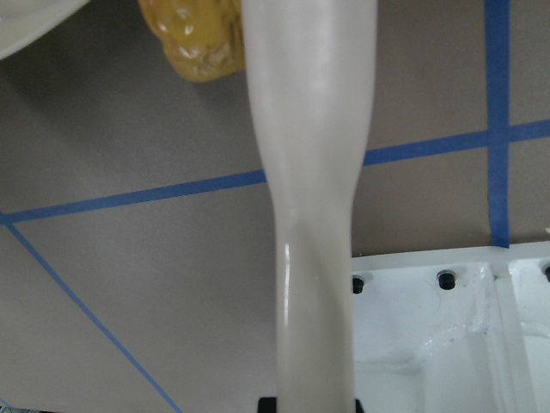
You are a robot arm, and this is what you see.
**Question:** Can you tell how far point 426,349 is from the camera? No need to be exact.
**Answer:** The camera is 0.32 metres from point 426,349.

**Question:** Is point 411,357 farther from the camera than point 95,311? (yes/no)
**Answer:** no

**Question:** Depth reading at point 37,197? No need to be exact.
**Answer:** Roughly 0.32 metres.

